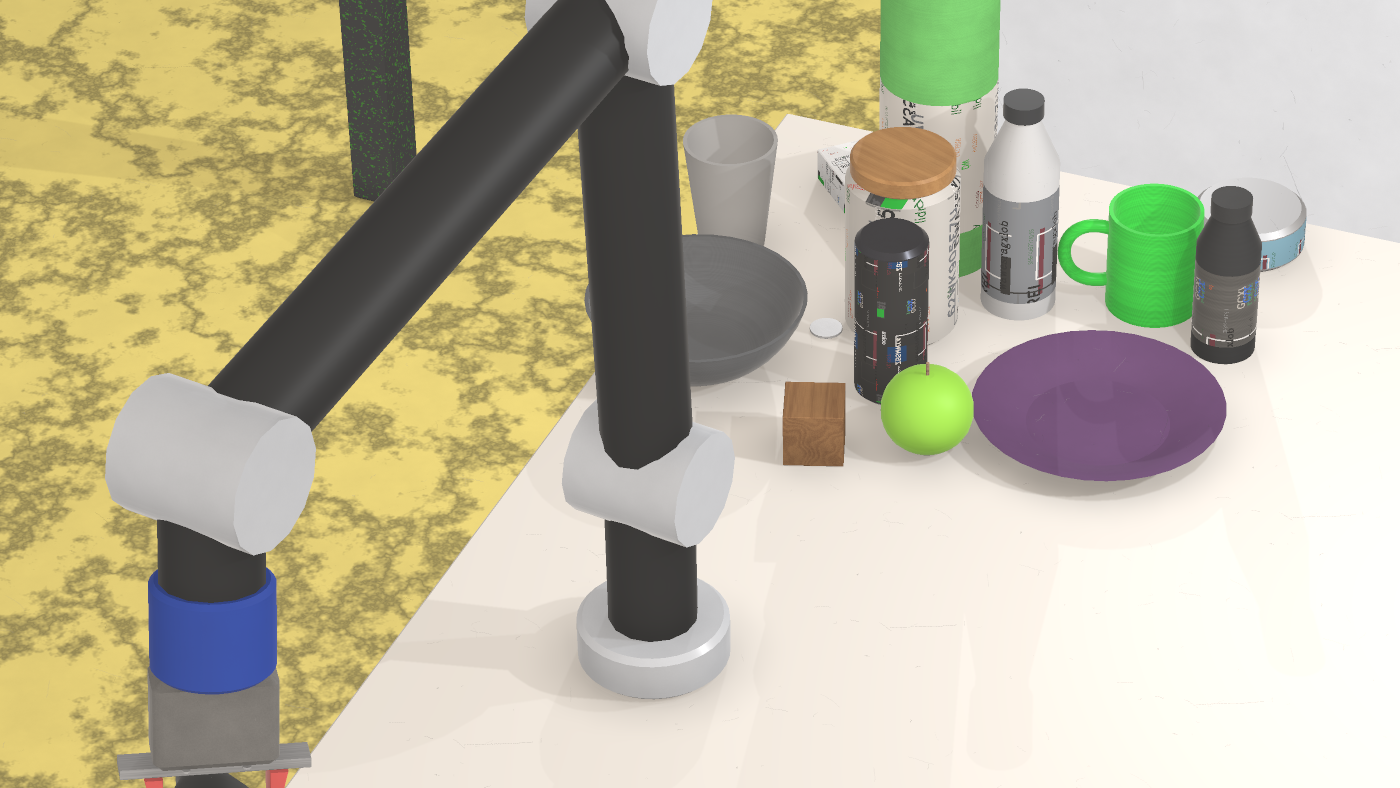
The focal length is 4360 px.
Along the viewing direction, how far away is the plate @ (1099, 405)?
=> 3.15 m.
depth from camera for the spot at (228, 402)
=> 2.36 m.
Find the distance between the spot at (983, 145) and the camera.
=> 3.24 m.
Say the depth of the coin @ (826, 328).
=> 3.24 m.
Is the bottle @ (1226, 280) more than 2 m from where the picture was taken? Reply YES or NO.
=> YES.
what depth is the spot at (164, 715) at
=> 2.42 m.
